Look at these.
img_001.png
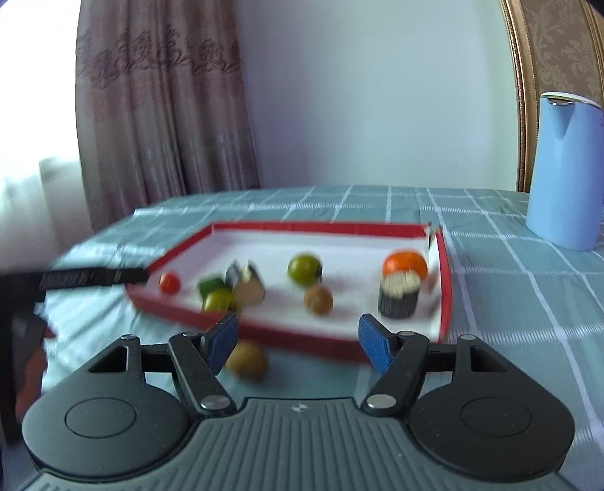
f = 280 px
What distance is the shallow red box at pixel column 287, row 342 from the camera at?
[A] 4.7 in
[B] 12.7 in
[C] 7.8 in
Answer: [C] 7.8 in
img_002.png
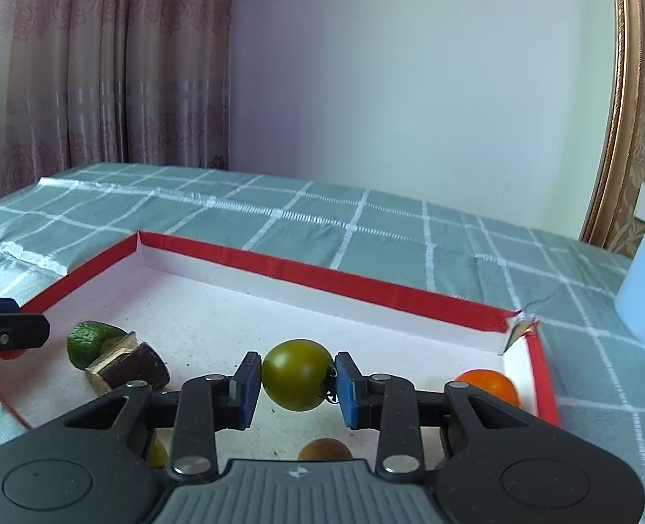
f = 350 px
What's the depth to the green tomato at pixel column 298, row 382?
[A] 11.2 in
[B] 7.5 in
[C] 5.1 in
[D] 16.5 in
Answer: [C] 5.1 in
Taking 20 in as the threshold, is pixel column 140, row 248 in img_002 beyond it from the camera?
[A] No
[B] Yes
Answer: [A] No
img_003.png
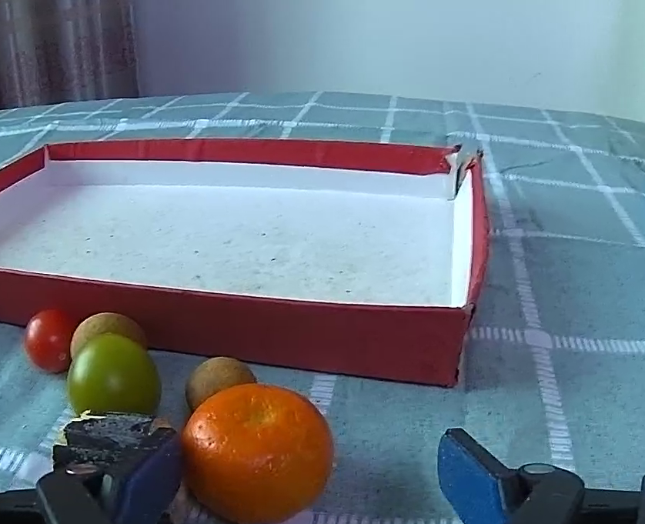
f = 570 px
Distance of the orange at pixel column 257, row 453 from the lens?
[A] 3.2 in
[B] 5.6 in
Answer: [B] 5.6 in
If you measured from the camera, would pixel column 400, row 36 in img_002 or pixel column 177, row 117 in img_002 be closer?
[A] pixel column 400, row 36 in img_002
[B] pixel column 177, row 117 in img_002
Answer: [A] pixel column 400, row 36 in img_002
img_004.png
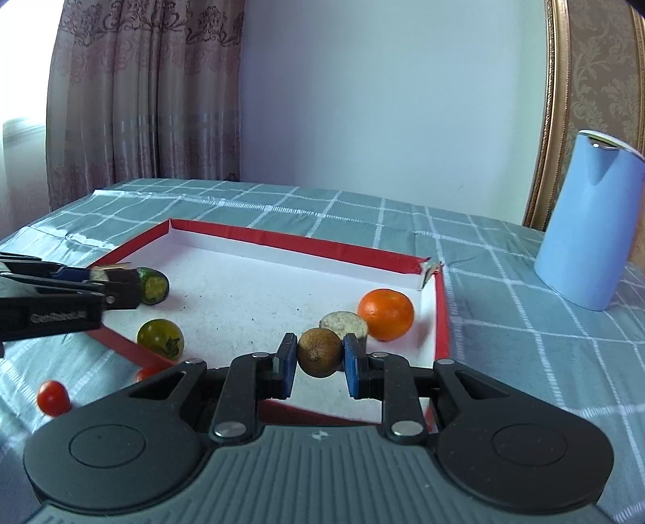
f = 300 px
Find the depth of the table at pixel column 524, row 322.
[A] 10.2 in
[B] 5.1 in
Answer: [A] 10.2 in
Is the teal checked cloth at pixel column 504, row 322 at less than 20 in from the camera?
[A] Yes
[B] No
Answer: [A] Yes
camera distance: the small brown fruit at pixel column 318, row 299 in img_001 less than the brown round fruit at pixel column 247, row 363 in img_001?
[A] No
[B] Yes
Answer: [A] No
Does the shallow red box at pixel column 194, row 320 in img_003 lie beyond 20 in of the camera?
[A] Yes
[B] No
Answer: [B] No
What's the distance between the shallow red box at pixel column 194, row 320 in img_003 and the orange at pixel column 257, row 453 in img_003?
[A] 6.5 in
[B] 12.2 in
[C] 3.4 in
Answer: [C] 3.4 in
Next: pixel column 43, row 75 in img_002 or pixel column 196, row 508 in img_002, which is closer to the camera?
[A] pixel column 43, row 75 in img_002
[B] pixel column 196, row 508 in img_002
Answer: [B] pixel column 196, row 508 in img_002
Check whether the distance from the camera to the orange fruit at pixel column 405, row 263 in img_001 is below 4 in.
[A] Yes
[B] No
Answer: [B] No
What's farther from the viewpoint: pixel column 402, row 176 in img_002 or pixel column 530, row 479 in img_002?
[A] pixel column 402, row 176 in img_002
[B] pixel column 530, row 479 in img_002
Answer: [A] pixel column 402, row 176 in img_002
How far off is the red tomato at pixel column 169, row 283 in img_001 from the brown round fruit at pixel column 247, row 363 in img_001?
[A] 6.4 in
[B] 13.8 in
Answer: [A] 6.4 in
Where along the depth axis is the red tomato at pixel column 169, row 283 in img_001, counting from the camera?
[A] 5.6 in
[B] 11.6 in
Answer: [B] 11.6 in
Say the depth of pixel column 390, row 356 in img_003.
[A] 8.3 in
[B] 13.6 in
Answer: [A] 8.3 in
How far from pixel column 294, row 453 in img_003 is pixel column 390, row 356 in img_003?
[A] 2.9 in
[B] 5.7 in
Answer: [A] 2.9 in
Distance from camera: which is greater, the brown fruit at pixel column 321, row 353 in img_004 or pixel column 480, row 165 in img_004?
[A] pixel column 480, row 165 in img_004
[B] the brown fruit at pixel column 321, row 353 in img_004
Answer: [A] pixel column 480, row 165 in img_004
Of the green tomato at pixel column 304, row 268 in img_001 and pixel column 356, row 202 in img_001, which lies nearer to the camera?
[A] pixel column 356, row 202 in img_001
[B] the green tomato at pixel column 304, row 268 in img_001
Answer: [B] the green tomato at pixel column 304, row 268 in img_001
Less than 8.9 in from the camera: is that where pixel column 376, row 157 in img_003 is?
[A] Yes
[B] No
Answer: [B] No
